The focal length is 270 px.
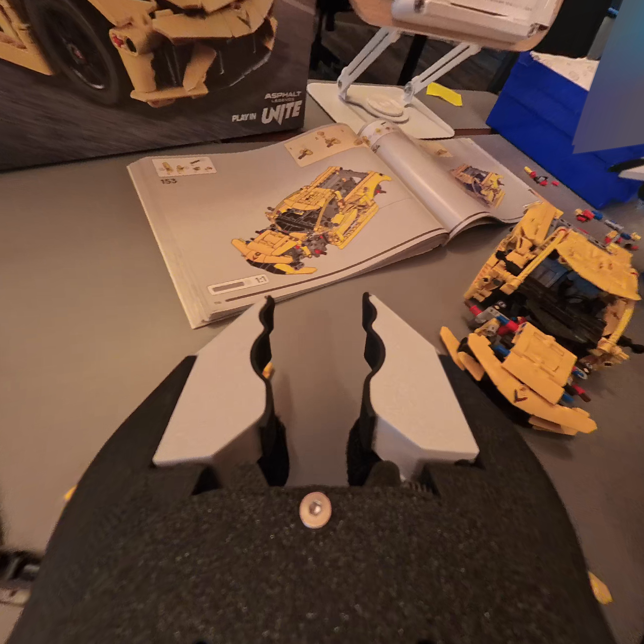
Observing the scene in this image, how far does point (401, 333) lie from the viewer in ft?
0.338

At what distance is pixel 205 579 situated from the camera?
0.042 m

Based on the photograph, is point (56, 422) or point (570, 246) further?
point (570, 246)

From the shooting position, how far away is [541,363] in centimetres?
19.1

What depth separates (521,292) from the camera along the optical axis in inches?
8.80

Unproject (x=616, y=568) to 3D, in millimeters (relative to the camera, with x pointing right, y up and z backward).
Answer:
(185, -154, -169)

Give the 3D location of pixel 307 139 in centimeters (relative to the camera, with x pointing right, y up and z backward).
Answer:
(-1.6, 21.0, -31.1)

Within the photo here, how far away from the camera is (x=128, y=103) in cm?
23.3

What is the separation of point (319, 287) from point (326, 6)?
252.3 centimetres

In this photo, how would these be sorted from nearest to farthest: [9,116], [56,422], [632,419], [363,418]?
[363,418] → [56,422] → [9,116] → [632,419]

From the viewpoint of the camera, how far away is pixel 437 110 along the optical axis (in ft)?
1.667

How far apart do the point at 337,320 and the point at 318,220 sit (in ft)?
0.362

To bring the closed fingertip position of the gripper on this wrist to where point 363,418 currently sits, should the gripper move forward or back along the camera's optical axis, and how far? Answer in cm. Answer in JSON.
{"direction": "back", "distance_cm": 7.2}

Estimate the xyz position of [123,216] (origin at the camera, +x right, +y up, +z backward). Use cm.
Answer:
(-16.5, 8.8, -22.5)

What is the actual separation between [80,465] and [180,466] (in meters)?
0.128

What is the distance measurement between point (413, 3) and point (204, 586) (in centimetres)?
42.0

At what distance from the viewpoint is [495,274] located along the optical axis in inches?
9.26

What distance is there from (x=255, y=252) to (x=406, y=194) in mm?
174

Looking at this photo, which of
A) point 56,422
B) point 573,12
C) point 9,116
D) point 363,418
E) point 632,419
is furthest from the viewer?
point 573,12

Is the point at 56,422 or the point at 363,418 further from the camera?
the point at 56,422

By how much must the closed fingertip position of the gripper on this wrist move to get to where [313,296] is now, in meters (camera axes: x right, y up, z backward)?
(-0.007, 0.007, -0.075)

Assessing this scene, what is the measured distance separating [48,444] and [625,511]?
36.4 cm

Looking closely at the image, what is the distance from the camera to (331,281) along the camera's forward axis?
234 millimetres

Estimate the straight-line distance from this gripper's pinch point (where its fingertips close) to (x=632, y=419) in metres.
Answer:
0.297

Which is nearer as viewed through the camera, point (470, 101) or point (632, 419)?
point (632, 419)

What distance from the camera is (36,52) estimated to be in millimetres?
185

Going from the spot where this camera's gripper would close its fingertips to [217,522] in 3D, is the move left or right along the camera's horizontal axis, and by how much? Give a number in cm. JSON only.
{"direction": "left", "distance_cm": 1.9}
